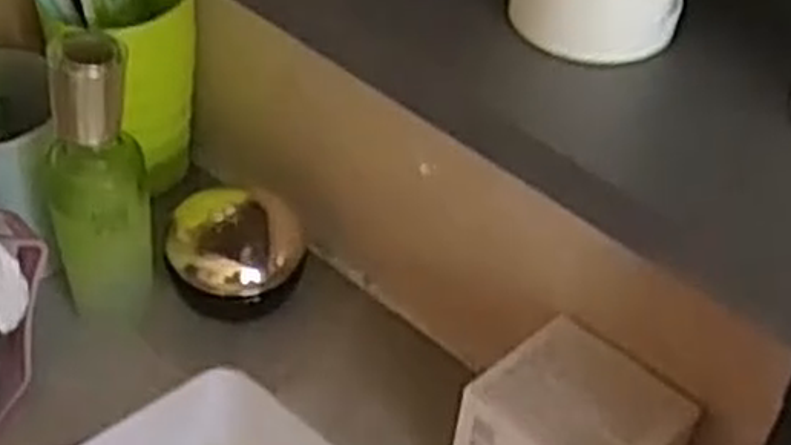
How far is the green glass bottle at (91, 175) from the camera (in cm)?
54.1
